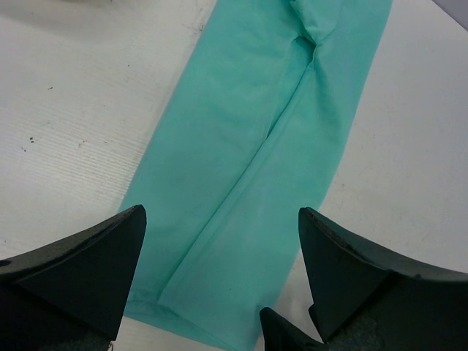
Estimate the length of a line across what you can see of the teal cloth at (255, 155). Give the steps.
True size ≈ 22.2 cm
Edge pixels: (164, 114), (327, 189)
Apparent size = sqrt((327 - 164)^2 + (189 - 114)^2) = 179 px
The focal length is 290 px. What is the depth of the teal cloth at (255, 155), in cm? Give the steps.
Depth = focal length * true size / apparent size = 290 * 22.2 / 179 = 36.0 cm
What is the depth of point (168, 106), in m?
0.304
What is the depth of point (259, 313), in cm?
30.1
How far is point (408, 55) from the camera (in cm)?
46.1
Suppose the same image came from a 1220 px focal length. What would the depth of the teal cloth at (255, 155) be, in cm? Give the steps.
Depth = focal length * true size / apparent size = 1220 * 22.2 / 179 = 151.3 cm
